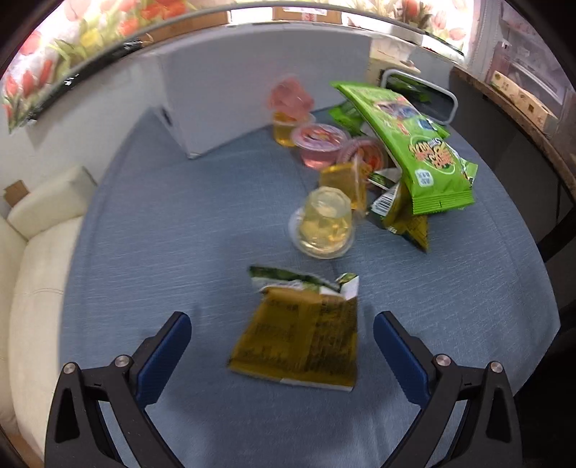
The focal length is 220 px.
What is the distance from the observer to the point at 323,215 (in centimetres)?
12.9

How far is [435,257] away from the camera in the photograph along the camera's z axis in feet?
0.476

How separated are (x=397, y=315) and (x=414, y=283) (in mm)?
28

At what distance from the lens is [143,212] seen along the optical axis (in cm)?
16.8

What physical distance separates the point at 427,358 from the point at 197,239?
0.513 ft

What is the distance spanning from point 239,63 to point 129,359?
0.759ft

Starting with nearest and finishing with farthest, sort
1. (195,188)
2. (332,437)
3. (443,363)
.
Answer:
1. (443,363)
2. (332,437)
3. (195,188)

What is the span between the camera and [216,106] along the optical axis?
0.173 meters

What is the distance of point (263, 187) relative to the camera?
17.9 cm

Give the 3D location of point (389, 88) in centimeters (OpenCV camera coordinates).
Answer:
(18.4, -28.2, 27.8)

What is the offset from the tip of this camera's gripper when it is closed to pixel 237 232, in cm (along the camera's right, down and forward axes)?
(-3.4, -4.7, 2.6)

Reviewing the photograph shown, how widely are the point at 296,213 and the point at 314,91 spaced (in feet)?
0.604

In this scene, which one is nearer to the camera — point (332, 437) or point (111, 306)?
point (332, 437)

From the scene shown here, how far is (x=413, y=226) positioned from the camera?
0.462ft

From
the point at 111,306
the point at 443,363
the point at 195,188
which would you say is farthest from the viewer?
the point at 195,188

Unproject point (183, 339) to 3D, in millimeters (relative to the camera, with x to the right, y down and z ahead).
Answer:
(-51, 45, 96)

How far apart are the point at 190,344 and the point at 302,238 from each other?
100mm

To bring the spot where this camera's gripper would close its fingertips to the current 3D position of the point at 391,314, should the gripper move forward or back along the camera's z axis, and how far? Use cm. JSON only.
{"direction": "back", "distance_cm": 3.1}

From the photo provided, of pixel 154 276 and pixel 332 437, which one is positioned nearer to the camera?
pixel 332 437

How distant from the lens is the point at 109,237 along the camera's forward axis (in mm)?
156

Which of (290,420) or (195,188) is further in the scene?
(195,188)

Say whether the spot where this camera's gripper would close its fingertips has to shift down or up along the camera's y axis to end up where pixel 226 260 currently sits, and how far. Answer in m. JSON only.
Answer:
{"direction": "up", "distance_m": 0.027}

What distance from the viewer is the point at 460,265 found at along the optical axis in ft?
0.463

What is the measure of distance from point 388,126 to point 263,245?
130 millimetres

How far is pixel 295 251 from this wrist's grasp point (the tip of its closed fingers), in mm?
39

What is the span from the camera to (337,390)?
0.104 m

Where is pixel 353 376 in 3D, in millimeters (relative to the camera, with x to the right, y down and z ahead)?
(38, 70, 104)
